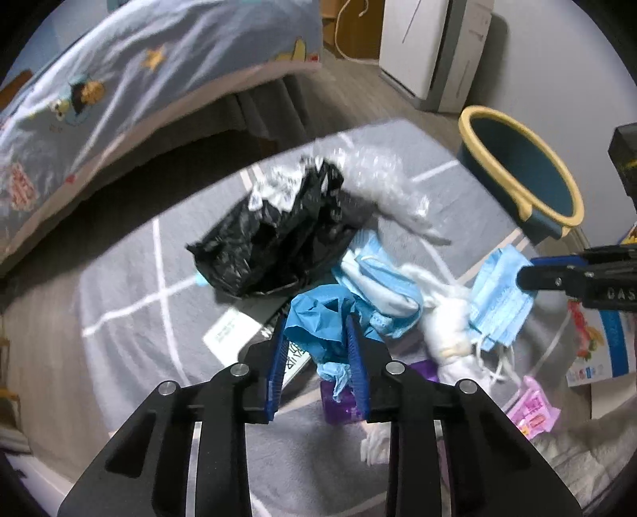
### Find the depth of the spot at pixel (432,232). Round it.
about 22 centimetres

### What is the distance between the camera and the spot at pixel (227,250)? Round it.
about 17 centimetres

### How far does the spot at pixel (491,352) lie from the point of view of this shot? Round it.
about 17 centimetres

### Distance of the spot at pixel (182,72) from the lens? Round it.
about 25 centimetres

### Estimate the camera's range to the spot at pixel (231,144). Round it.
about 63 centimetres

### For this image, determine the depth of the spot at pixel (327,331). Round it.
about 10 centimetres

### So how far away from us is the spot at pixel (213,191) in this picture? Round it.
about 25 centimetres

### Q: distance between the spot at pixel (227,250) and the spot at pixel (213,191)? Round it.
about 11 centimetres

